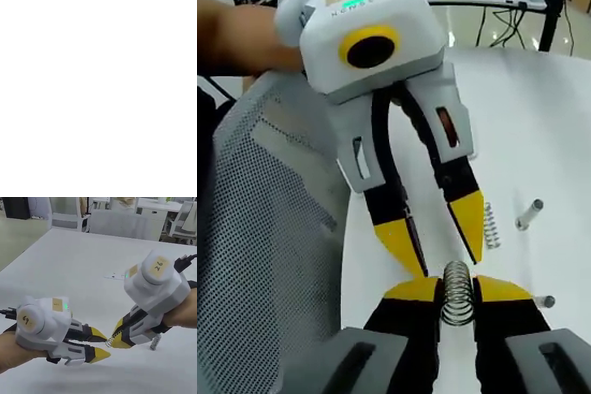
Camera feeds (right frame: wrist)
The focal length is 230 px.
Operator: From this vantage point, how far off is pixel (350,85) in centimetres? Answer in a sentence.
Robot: Pixel (350,85) sits about 11.4 cm away.
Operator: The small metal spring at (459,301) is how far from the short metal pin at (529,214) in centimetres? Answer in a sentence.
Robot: I'd say 13.5 cm.
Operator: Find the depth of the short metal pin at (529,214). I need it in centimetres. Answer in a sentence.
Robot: That's 19.2 cm.
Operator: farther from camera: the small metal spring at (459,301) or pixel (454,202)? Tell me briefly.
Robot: Pixel (454,202), by depth.
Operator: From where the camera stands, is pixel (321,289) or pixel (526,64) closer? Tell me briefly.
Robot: Going with pixel (321,289).
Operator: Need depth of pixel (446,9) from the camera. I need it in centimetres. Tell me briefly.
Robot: About 232.9 cm from the camera.
